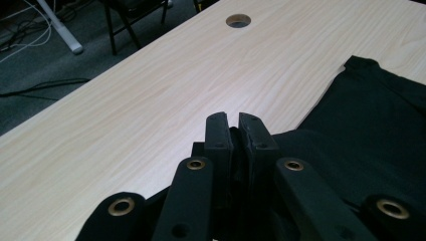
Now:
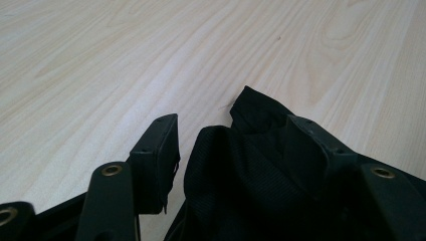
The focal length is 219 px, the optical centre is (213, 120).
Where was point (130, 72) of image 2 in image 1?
[255, 89]
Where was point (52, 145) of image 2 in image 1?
hidden
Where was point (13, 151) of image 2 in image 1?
[205, 124]
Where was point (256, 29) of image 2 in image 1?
[330, 63]
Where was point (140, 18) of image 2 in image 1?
[256, 59]
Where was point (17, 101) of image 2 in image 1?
[202, 102]
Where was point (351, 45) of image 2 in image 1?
[403, 71]
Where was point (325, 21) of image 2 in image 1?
[382, 56]
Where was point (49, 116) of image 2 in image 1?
[218, 109]
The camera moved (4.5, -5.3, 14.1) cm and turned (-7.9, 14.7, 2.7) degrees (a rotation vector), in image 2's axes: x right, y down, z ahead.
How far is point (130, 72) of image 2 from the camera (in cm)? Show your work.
In image 1: (255, 89)
Lens distortion: small
With the camera's turn undone = (255, 89) rotated by (7.9, -14.7, -2.7) degrees = (196, 57)
Disparity in x = 196 - 130 = 66 px
Pixels from centre = 196 - 213 = -17 px
Depth = (focal length · move right - pixels from centre · move ahead) / disparity = (219 · 4.5 - (-17) · 14.1) / 66 = (985.5 - (-239.7)) / 66 = 1225.2 / 66 = 18.6 cm
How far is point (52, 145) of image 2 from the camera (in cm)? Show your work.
In image 1: hidden, so can't triangulate
Depth by eye ≈ 14.6 cm
